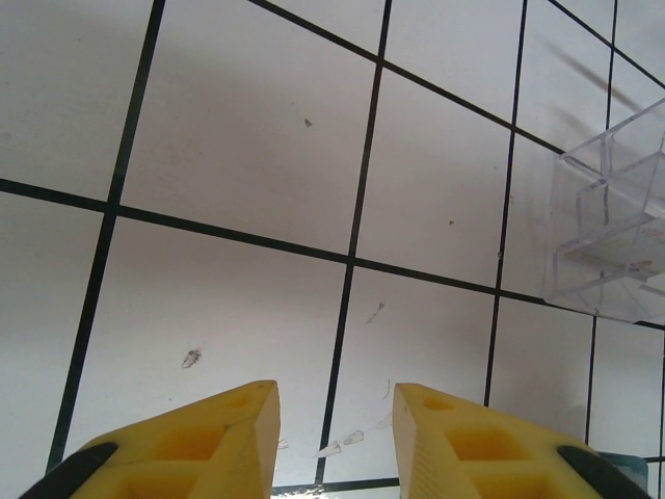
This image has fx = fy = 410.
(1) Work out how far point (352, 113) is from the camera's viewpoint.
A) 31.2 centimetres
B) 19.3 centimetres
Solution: B
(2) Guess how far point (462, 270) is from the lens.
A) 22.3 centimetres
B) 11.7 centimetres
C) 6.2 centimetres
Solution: A
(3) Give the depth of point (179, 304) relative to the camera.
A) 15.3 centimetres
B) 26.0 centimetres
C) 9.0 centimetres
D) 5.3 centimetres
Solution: A
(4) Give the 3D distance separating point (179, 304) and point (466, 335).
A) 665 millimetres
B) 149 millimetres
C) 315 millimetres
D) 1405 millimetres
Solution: B
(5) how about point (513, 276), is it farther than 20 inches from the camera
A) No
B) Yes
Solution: A
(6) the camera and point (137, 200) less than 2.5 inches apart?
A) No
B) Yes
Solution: A
